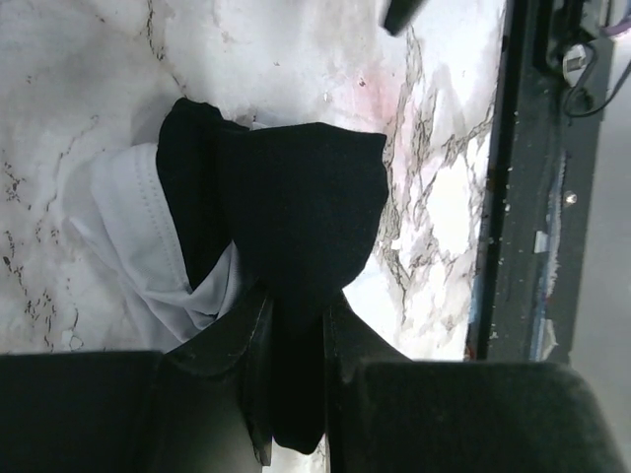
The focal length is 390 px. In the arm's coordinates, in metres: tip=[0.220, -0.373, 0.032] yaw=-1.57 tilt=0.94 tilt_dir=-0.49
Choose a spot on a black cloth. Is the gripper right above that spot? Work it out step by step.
Black cloth: pixel (297, 194)
Going straight down, the gripper lands at: (279, 282)
Offset right in the image: about -0.018 m, after correcting for the viewing angle (in raw pixels, the point is right of the landing spot)
Offset up in the image: about 0.035 m
Image right, in the arm's axes = (cos(yaw), sin(yaw)) = (cos(-1.57), sin(-1.57)) = (0.001, -1.000)
Image up, in the arm's axes = (-sin(yaw), cos(yaw)) = (1.000, 0.001)
Move = offset right * image right + offset up * image up = -0.018 * (0.001, -1.000) + 0.035 * (1.000, 0.001) = (0.035, 0.018) m
Goal = tip + move = (0.220, -0.373) + (0.035, 0.018) = (0.255, -0.355) m
Distance to move = sqrt(0.035^2 + 0.018^2) = 0.039 m
Lined up (within 0.02 m)? 0.039 >= 0.02, so no
